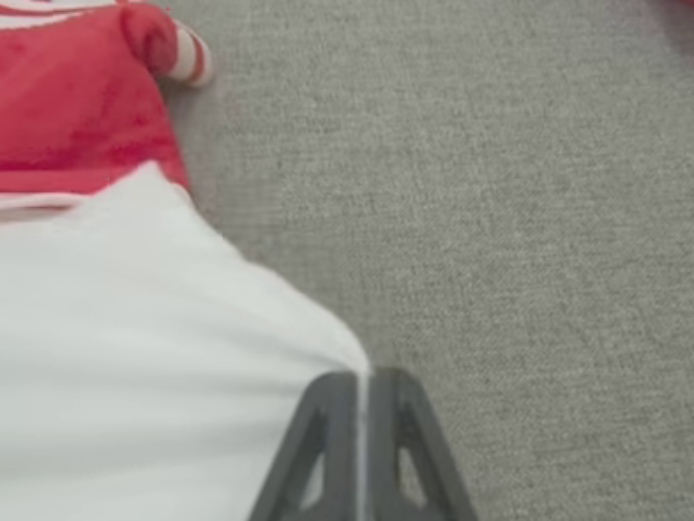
Measured from the camera, pixel x=592, y=138 is eight inches away.
In camera coordinates, pixel x=458, y=156 has a depth of eight inches.
Relative to the camera, pixel x=424, y=228 sits at a depth of seven inches.
Pixel x=590, y=426 has a depth from the camera of six inches.
The range offset of pixel x=475, y=37 beyond pixel x=4, y=143 is two inches.
The distance from the camera to pixel x=640, y=408 is six inches.
